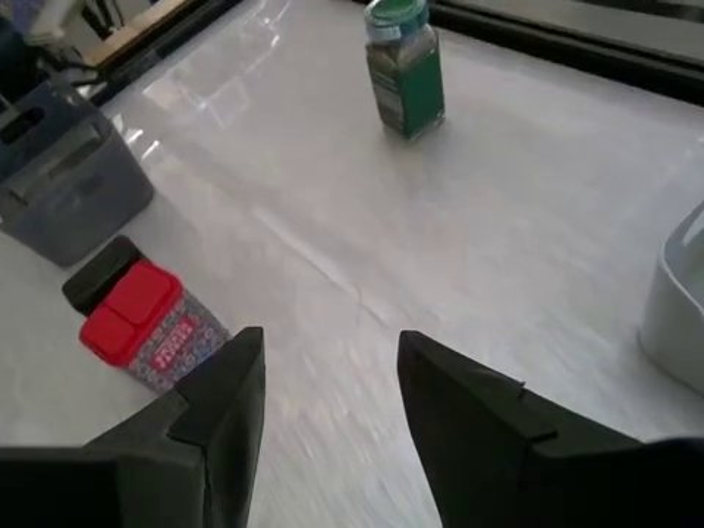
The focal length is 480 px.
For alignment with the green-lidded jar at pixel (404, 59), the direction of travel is right.
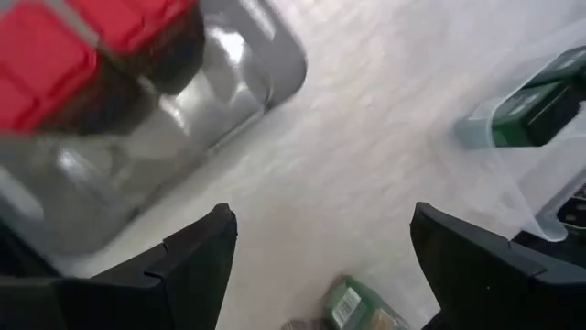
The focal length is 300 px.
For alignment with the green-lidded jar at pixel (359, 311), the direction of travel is right.
